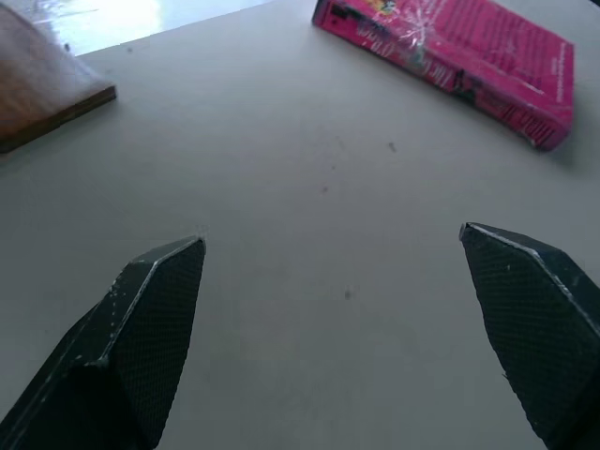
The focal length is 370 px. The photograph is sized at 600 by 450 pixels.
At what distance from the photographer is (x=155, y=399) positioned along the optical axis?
0.069 meters

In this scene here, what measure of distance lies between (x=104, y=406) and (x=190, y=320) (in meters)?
0.031

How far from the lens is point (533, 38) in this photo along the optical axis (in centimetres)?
36.1

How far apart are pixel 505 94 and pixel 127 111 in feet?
0.902

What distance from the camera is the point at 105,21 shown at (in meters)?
0.243

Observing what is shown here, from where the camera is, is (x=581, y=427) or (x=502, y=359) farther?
(x=502, y=359)

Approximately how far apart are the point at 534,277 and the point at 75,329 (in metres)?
0.084

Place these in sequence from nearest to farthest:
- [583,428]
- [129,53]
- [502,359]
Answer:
[583,428], [502,359], [129,53]

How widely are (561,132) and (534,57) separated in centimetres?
10.0

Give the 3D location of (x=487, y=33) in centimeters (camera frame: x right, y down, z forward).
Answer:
(17.5, -18.0, 33.9)

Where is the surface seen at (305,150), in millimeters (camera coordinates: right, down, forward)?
(3, -46, 224)

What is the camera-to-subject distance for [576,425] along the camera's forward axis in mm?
61

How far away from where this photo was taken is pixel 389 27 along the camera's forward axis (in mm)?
293

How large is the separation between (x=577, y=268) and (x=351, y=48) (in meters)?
0.288

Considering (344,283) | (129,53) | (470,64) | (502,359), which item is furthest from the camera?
(470,64)

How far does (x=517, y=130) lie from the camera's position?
0.988ft

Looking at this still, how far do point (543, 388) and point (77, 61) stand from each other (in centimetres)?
25.0

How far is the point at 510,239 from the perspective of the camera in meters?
0.081

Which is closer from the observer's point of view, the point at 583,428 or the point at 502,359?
the point at 583,428

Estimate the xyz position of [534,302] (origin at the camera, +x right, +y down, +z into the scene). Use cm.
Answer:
(4.5, 1.5, 7.0)

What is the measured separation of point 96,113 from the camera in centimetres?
19.7

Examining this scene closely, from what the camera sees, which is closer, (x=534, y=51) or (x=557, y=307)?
(x=557, y=307)

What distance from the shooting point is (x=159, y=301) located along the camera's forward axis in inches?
2.84
